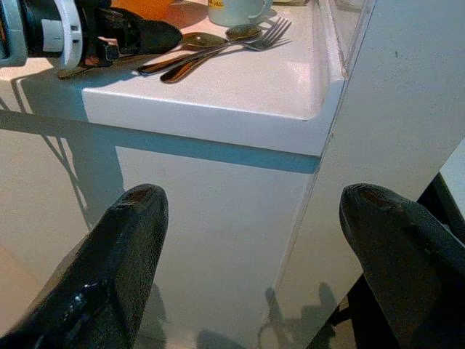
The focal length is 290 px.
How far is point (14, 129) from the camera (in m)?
0.324
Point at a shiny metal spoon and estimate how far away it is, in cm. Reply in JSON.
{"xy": [244, 32], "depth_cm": 36.6}
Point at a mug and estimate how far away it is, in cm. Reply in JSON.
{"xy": [225, 12], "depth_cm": 38.5}
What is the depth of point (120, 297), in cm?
6.1
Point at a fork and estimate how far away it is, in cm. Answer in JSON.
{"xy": [277, 30], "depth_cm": 34.5}
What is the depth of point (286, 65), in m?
0.302
